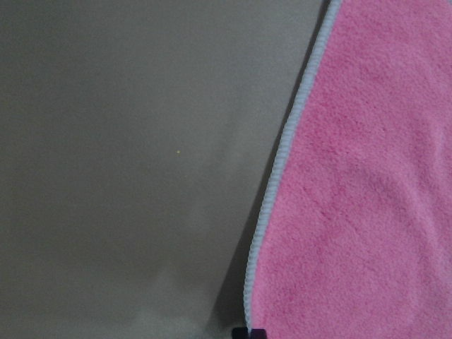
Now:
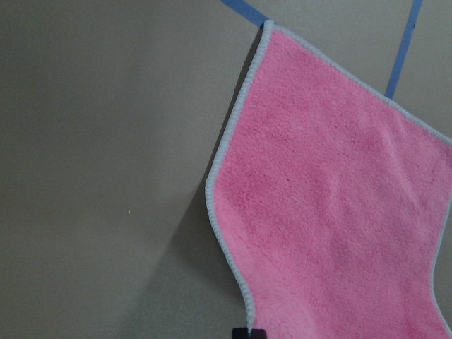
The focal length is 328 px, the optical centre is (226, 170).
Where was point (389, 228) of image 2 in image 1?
out of view
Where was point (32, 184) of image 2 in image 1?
[57, 83]
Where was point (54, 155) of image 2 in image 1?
[91, 51]
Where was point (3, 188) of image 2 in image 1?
[18, 81]
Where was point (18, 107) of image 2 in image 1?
out of view
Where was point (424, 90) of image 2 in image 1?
out of view
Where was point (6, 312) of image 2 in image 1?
out of view
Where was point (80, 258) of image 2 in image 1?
[105, 194]
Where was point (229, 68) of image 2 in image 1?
out of view
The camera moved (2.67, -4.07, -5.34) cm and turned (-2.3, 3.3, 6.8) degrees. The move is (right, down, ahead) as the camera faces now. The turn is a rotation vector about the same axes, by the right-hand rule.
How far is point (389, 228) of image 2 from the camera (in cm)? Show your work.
Match in image 1: out of view, so can't triangulate
Depth by eye ≈ 29.2 cm
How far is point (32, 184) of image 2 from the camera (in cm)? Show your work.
Match in image 1: (57, 83)
Lens distortion: small
Without the rotation = (57, 83) rotated by (2.3, -3.3, -6.8) degrees = (20, 88)
Shift in y = 88 − 184 = -96 px
Pixels from centre = 88 − 170 = -82 px
Depth = (focal length × move down − pixels from centre × move ahead) / shift = (328 × (-4.07) − (-82) × (-5.34)) / (-96) = (-1334.96 − 437.88) / (-96) = -1772.84 / (-96) = 18.5 cm
